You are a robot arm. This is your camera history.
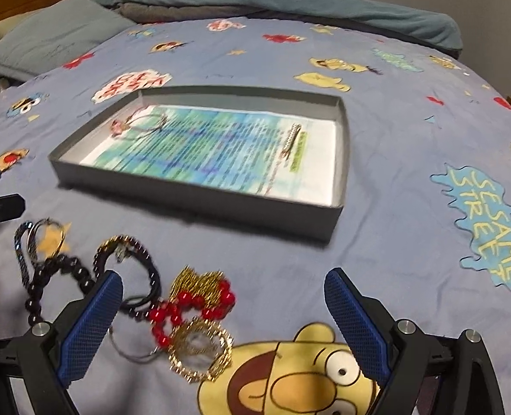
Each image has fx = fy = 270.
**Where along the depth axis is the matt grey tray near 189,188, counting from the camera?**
186 mm.

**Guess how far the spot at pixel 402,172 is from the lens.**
244 mm.

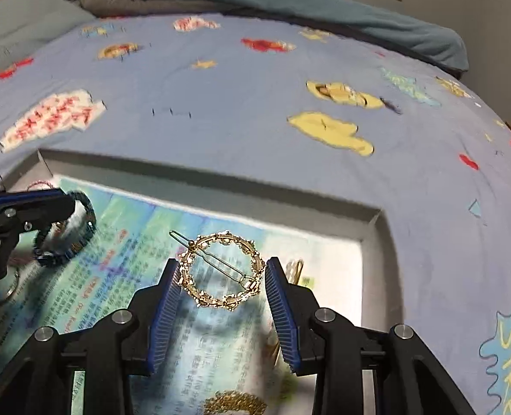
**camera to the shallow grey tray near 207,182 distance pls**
174 mm.

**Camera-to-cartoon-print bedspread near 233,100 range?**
314 mm.

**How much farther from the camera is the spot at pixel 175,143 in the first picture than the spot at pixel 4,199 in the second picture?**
186 mm.

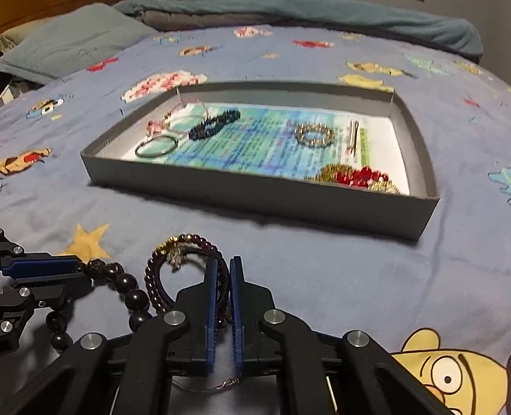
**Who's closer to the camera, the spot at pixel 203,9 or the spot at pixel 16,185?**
The spot at pixel 16,185.

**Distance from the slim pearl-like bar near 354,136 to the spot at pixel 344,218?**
128 mm.

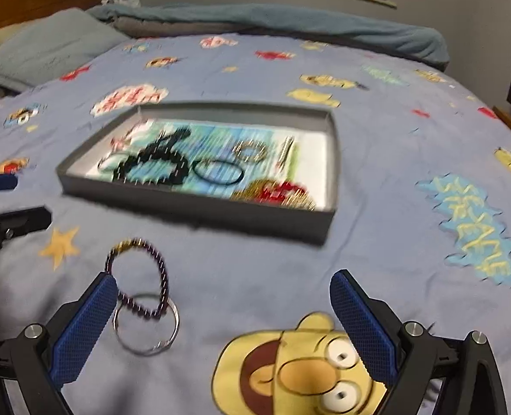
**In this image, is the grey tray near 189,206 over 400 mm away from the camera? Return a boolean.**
False

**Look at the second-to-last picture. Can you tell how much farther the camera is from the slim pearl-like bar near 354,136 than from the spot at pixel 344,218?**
91 mm.

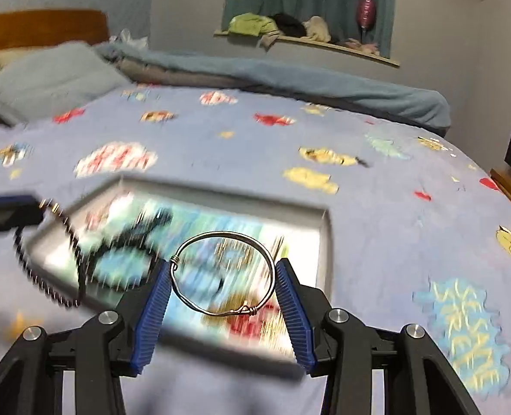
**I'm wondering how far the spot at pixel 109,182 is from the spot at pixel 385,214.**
406 mm.

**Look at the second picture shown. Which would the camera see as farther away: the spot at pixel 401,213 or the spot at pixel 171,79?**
The spot at pixel 171,79.

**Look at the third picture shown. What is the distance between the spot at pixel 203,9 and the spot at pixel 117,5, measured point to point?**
586 mm.

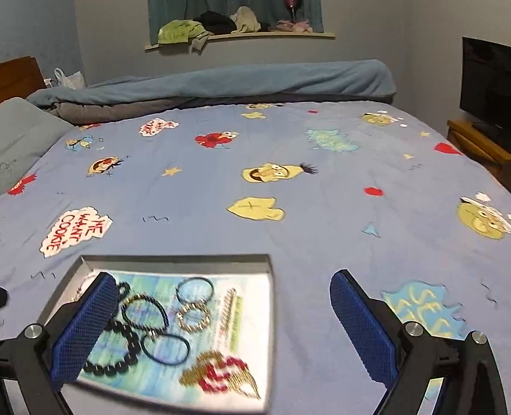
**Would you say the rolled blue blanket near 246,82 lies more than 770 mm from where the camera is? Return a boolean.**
True

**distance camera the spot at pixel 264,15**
2198 mm.

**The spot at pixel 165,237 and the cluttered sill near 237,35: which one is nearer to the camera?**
The spot at pixel 165,237.

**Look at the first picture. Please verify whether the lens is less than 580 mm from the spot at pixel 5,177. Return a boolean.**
True

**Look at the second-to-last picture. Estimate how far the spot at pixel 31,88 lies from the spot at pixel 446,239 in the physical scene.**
1218 mm.

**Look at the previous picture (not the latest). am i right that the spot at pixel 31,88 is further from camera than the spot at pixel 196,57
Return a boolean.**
False

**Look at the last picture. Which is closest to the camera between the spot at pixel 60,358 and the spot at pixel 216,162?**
The spot at pixel 60,358.

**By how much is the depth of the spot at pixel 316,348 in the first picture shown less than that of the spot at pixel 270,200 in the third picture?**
30 mm.

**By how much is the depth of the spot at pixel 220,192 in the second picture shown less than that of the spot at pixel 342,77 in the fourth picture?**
395 mm.

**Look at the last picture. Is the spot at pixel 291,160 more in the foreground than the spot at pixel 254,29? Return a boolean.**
True

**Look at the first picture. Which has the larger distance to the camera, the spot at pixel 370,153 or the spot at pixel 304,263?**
The spot at pixel 370,153.

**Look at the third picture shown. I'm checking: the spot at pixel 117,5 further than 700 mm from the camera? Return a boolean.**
True

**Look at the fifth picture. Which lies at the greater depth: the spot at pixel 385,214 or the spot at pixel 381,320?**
The spot at pixel 385,214.

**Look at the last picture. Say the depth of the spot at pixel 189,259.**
337 mm.

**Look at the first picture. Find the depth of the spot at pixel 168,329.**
148 mm.

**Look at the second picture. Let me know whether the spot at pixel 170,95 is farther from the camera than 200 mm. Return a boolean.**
True

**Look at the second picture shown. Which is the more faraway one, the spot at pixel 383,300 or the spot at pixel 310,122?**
The spot at pixel 310,122.

